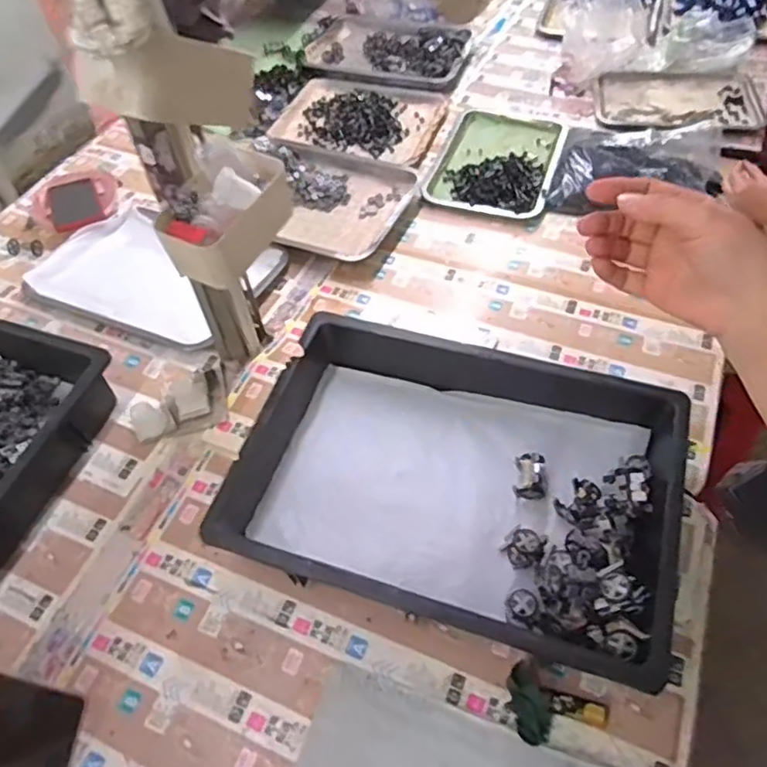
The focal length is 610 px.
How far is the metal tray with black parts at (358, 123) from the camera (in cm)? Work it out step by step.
Endpoints: (290, 103), (436, 134)
True size ≈ 30.0 cm
Size in pixels = √((436 − 290)² + (134 − 103)²) = 149 px
Depth = focal length × true size / size in pixels = 610 × 30.0 / 149 = 122.8 cm
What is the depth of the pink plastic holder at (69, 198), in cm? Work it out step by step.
Endpoints: (32, 212), (117, 192)
True size ≈ 15.4 cm
Size in pixels = √((117 − 32)² + (212 − 192)²) = 87 px
Depth = focal length × true size / size in pixels = 610 × 15.4 / 87 = 108.0 cm
